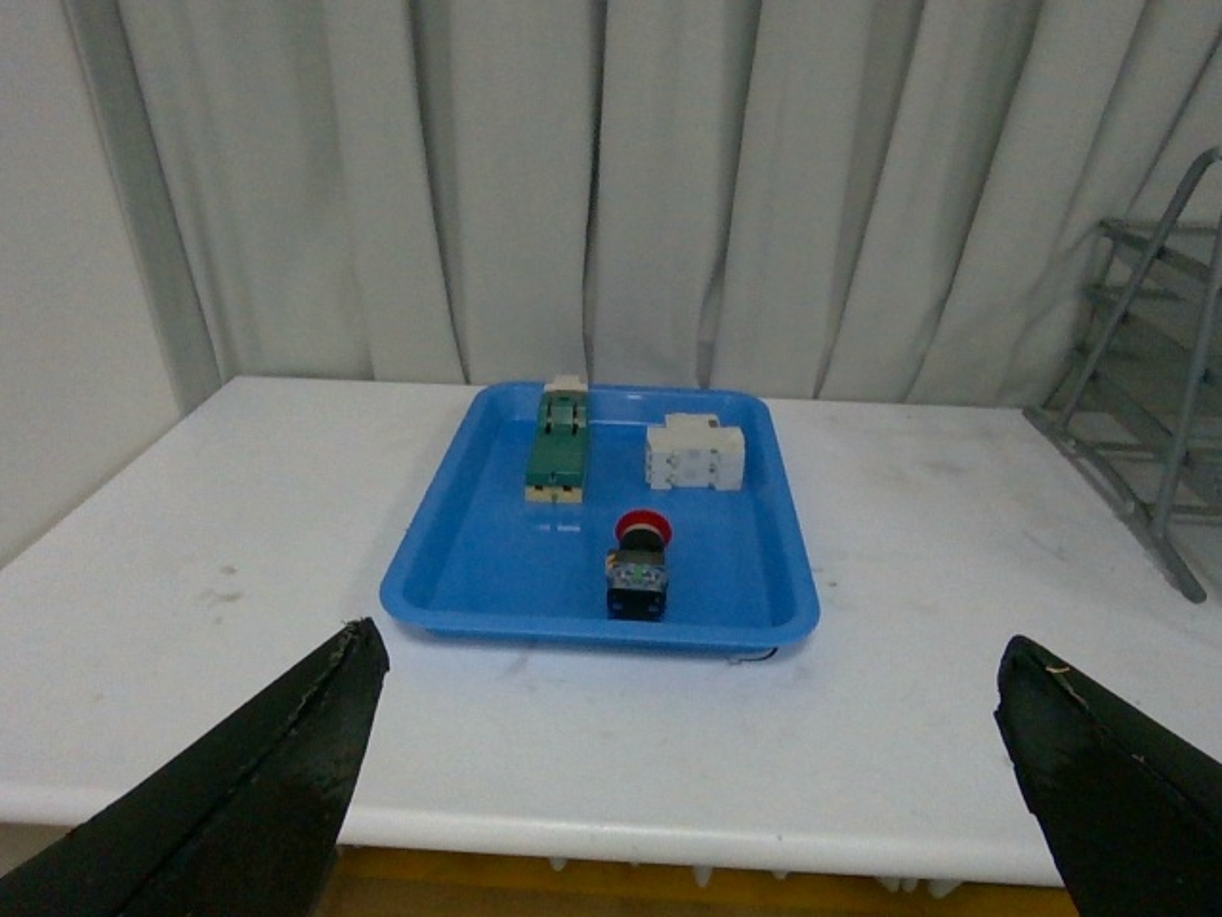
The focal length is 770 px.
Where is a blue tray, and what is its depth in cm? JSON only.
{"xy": [493, 564], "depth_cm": 53.0}
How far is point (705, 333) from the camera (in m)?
0.71
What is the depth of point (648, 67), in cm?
57.7
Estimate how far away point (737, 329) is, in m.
0.69
